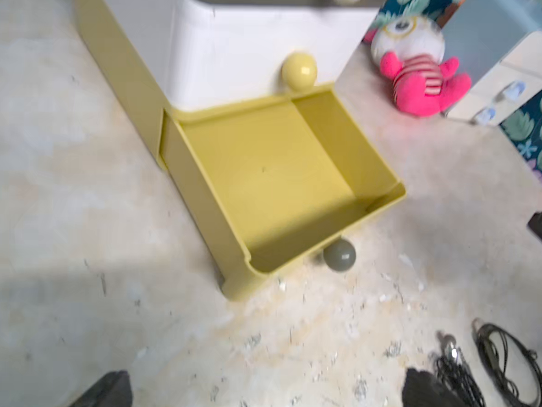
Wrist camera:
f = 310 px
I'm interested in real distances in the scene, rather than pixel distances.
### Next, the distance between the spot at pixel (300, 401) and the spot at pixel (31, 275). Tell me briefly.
Around 206 mm.

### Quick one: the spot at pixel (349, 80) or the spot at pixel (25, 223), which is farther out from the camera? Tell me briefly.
The spot at pixel (349, 80) is the more distant one.

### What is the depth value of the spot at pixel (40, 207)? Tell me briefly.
I'd estimate 229 mm.

